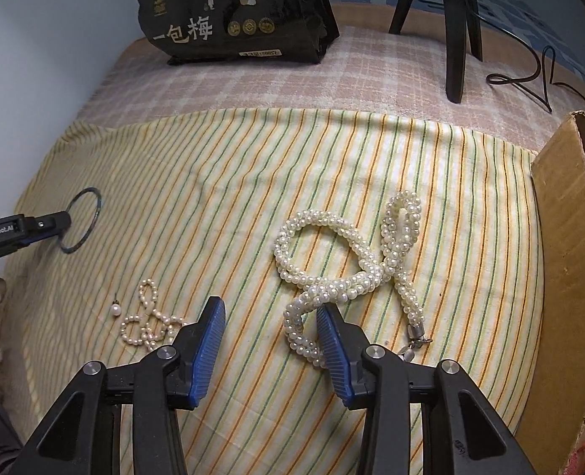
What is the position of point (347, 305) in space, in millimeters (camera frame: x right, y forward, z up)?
(27, 123, -33)

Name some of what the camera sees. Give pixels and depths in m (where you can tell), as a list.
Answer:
- thin pearl strand (148, 322)
- cardboard box (567, 251)
- thick pearl rope necklace (318, 230)
- single pearl drop (115, 309): 0.144 m
- black printed bag (230, 11)

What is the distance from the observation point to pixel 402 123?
0.15 meters

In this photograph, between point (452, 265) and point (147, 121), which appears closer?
point (452, 265)

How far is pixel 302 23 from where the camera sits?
164 mm

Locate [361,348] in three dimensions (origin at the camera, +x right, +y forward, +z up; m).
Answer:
(0.024, 0.081, -0.038)

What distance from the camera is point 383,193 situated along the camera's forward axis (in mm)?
139

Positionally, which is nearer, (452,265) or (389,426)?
(389,426)

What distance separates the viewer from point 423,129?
0.14m

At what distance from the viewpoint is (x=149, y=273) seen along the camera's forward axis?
0.15 meters

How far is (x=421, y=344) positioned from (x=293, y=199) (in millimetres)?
105

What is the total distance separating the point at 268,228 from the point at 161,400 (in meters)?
0.11

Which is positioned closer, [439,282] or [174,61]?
[439,282]

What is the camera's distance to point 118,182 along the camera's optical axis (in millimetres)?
193

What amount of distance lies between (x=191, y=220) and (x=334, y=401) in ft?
0.45

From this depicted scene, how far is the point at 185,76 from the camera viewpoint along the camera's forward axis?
239 mm

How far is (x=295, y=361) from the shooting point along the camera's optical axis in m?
0.12

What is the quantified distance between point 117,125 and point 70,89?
0.22 meters
